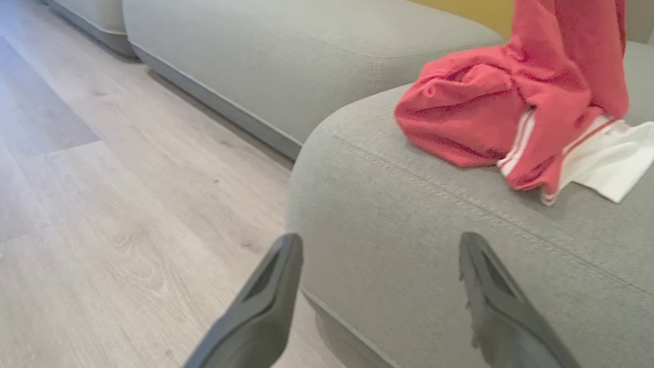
Range to the grey-green seat at (x=603, y=282)?
(A) 10 inches
(B) 93 inches
(C) 45 inches
(D) 21 inches
Answer: (A)
Range to point (x=11, y=340)?
(A) 15 inches
(B) 37 inches
(C) 24 inches
Answer: (C)
Range to point (x=337, y=185)?
(A) 17 inches
(B) 9 inches
Answer: (A)
Range to point (x=214, y=108)?
(A) 46 inches
(B) 22 inches
Answer: (A)
Range to point (x=183, y=56)?
(A) 24 inches
(B) 47 inches
(C) 180 inches
(D) 92 inches
Answer: (B)
Range to point (x=69, y=204)?
(A) 34 inches
(B) 16 inches
Answer: (A)
Could you estimate how far point (x=27, y=237) is from the camera?
(A) 59 inches
(B) 31 inches
Answer: (B)
